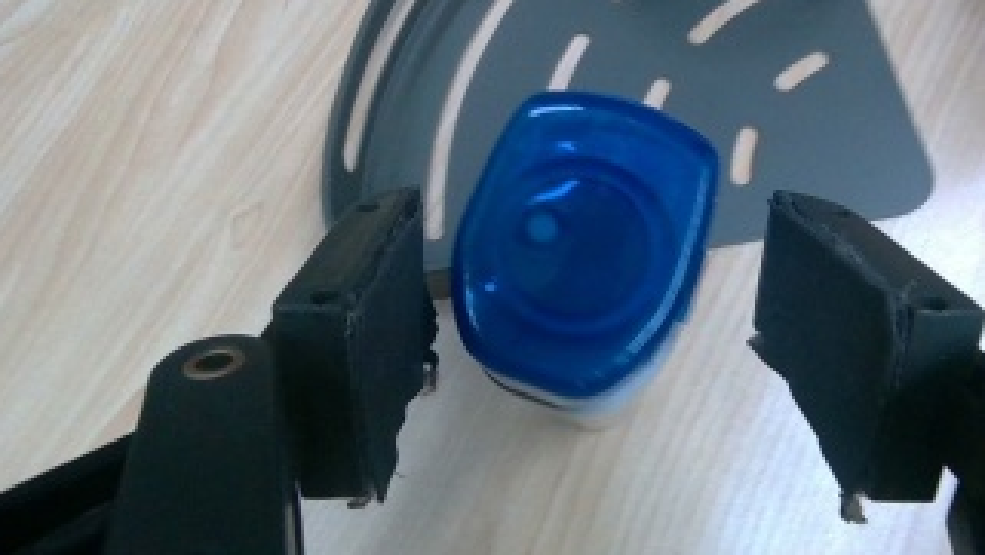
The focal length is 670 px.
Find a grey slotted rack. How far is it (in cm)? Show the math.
Position in the image: (495, 13)
Edges: (345, 73), (873, 23)
Size in pixels = √((873 − 345)² + (73 − 23)²) = 530 px
True size ≈ 21.4 cm
Distance = focal length × true size ÷ size in pixels = 670 × 21.4 ÷ 530 = 27.1 cm
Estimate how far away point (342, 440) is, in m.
0.08
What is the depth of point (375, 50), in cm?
28.5
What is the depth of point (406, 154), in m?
0.28
